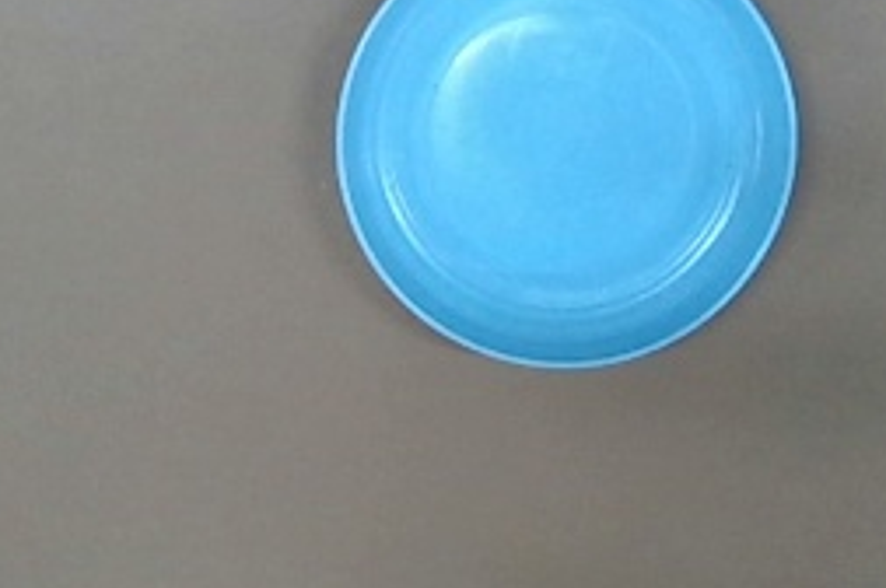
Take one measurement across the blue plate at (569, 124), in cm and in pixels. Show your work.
Actual size ≈ 20.0 cm
Opposite edges: (337, 140), (796, 140)
Apparent size = 796 − 337 = 459 px
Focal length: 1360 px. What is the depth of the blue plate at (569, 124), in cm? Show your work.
Depth = focal length × actual size ÷ apparent size = 1360 × 20.0 ÷ 459 = 59.3 cm
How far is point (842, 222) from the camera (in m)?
0.619
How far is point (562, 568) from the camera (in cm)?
64.4
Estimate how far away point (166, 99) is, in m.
0.613
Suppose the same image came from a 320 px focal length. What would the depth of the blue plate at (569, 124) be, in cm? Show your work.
Depth = focal length × actual size ÷ apparent size = 320 × 20.0 ÷ 459 = 13.9 cm
